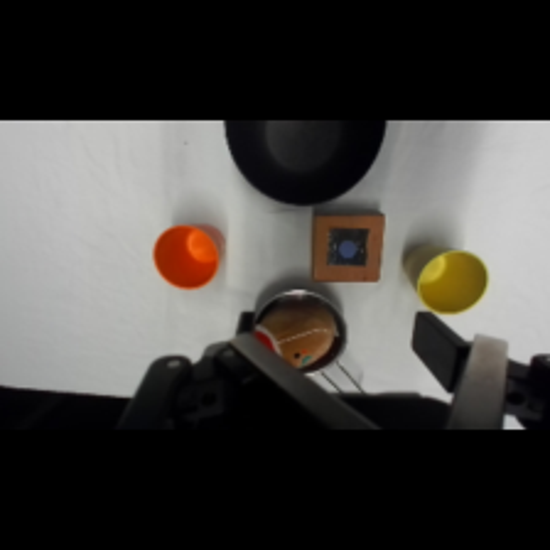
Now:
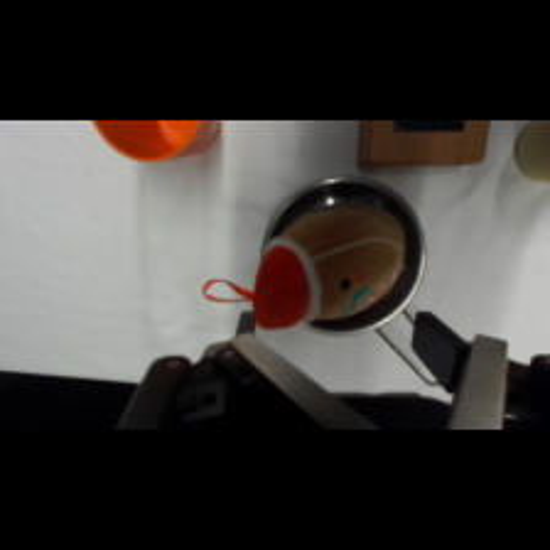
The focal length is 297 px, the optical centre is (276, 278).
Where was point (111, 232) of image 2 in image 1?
[153, 306]
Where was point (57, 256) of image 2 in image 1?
[116, 320]
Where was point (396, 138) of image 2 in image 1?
[328, 268]
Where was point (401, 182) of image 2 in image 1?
[337, 282]
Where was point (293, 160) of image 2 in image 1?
[271, 268]
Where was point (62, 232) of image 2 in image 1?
[120, 305]
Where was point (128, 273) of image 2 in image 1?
[163, 331]
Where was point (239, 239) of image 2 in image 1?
[237, 312]
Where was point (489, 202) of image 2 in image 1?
[391, 295]
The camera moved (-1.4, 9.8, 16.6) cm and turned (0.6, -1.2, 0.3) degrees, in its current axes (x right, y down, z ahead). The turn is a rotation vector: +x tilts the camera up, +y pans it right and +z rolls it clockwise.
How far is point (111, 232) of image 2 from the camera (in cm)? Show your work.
Match in image 1: (153, 306)
Lens distortion: small
With the camera's turn undone = (153, 306) rotated by (-0.6, 1.2, -0.3) degrees = (160, 310)
Shift in y = 310 - 232 = 78 px
Pixels from centre = 310 - 278 = 32 px
Depth = (focal length * move down - pixels from centre * move ahead) / shift = (297 * 9.8 - 32 * 16.6) / 78 = (2910.6 - 531.2) / 78 = 2379.4 / 78 = 30.5 cm
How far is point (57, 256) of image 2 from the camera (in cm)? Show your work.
Match in image 1: (116, 320)
Lens distortion: small
With the camera's turn undone = (116, 320) rotated by (-0.6, 1.2, -0.3) degrees = (124, 324)
Shift in y = 324 - 256 = 68 px
Pixels from centre = 324 - 278 = 46 px
Depth = (focal length * move down - pixels from centre * move ahead) / shift = (297 * 9.8 - 46 * 16.6) / 68 = (2910.6 - 763.6) / 68 = 2147 / 68 = 31.6 cm
